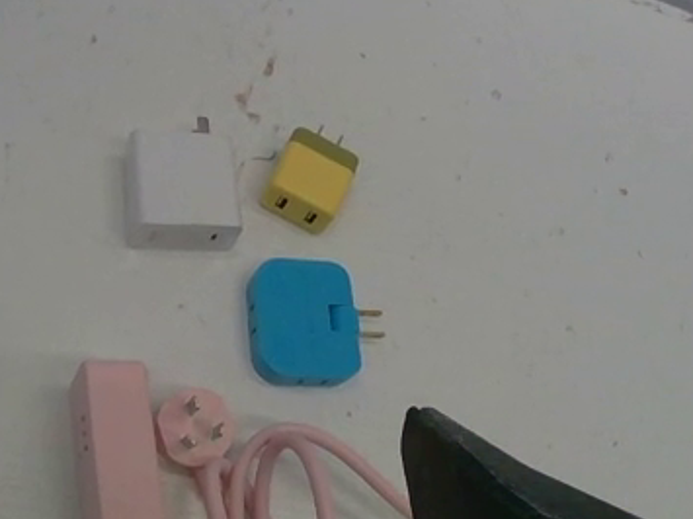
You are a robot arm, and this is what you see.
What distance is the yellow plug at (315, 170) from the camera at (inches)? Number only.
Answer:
16.3
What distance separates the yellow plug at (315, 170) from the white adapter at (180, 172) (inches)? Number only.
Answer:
3.0
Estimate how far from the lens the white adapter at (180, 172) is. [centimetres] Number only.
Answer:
38.9
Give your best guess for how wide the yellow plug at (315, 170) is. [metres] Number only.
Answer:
0.041
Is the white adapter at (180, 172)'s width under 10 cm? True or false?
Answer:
True.
